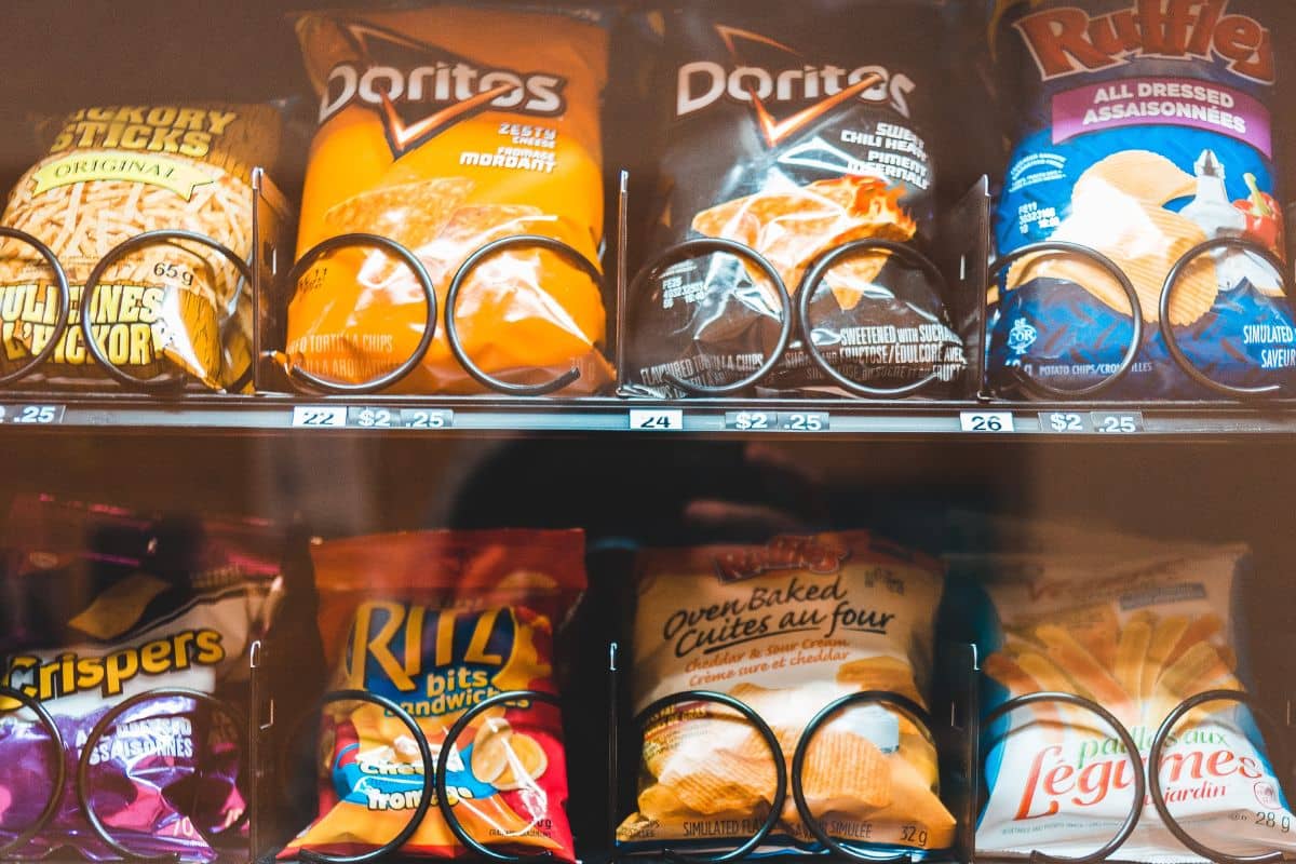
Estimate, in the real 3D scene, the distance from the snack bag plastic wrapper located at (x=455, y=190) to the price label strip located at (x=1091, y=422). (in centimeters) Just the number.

36.9

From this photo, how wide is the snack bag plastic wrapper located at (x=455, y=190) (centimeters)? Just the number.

16.9

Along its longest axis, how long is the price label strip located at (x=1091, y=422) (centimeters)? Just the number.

5.4

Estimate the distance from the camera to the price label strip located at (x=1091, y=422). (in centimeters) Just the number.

65.0

